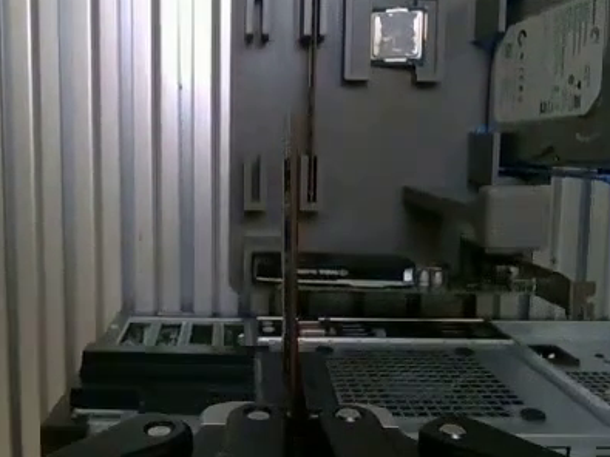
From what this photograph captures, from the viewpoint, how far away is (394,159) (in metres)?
0.413

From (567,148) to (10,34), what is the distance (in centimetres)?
34.4

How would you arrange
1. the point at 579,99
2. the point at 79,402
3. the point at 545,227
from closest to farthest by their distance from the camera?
the point at 79,402 < the point at 545,227 < the point at 579,99

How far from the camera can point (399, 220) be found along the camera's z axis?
0.419m

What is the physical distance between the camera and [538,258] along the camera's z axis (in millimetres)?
442

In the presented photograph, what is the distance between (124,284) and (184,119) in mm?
120

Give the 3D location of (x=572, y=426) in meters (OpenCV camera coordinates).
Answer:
(0.116, 0.086, 0.280)

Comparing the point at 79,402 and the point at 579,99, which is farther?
the point at 579,99

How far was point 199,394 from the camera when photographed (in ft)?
0.887

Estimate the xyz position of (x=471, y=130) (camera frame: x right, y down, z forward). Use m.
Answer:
(0.110, -0.066, 0.416)

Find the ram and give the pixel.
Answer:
(292,260)

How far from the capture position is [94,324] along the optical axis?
1.348 feet

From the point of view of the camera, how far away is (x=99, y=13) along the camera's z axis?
0.385 meters

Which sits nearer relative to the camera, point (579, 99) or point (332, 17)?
point (579, 99)

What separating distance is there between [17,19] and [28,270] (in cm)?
16.8

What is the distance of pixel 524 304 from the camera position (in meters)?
0.446

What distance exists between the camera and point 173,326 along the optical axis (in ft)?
1.268

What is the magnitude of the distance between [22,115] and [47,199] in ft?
0.193

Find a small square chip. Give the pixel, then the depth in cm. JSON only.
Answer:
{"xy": [399, 36], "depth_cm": 39.3}
